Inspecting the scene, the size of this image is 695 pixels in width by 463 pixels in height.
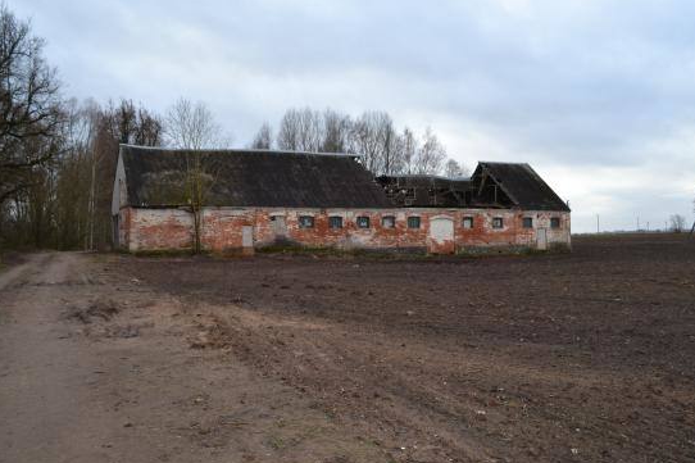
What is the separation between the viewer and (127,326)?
9754mm

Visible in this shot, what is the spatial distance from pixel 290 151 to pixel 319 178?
3.81 m

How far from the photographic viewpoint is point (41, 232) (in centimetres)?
4424

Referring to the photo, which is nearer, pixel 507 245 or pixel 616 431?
pixel 616 431

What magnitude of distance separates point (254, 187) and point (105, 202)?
21.7 m

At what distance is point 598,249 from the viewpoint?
42625 millimetres

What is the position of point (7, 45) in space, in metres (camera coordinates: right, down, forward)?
(-15.37, -8.40, 26.51)

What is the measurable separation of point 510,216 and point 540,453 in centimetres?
3410

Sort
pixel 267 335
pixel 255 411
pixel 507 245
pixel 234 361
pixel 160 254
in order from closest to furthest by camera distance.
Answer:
pixel 255 411, pixel 234 361, pixel 267 335, pixel 160 254, pixel 507 245

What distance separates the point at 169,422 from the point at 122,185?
31.3 meters

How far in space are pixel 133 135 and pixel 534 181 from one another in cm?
3354

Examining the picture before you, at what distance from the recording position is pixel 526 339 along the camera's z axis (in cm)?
859

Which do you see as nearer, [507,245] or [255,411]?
[255,411]

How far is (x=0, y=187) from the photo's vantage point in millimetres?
30379

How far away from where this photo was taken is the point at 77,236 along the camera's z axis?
153 feet

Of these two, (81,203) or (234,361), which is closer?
(234,361)

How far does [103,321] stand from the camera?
1027cm

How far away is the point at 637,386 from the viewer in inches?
235

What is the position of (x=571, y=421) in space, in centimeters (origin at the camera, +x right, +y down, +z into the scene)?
(192, 162, 491)

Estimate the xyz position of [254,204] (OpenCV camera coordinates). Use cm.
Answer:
(-517, -150, 3234)

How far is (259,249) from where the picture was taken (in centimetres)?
3211

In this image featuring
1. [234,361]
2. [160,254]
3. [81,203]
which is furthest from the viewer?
[81,203]

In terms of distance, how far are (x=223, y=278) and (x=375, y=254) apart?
1551 cm
